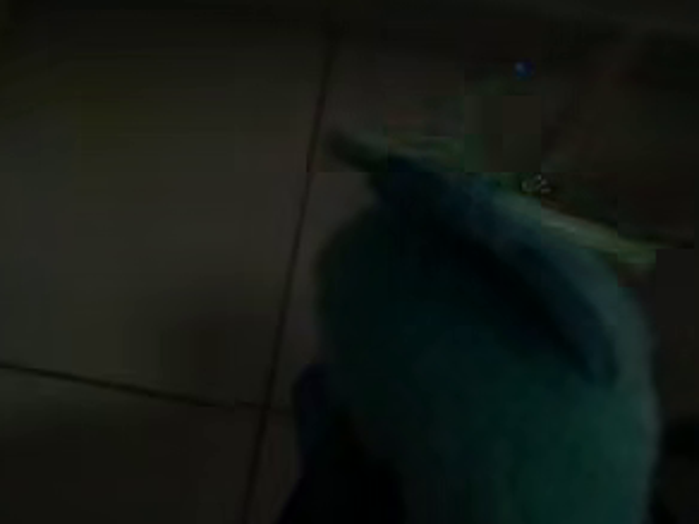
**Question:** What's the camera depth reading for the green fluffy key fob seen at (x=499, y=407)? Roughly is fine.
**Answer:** 3 inches

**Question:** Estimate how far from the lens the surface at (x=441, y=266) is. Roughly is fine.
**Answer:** 3 inches

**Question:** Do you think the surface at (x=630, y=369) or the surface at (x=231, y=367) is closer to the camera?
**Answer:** the surface at (x=630, y=369)

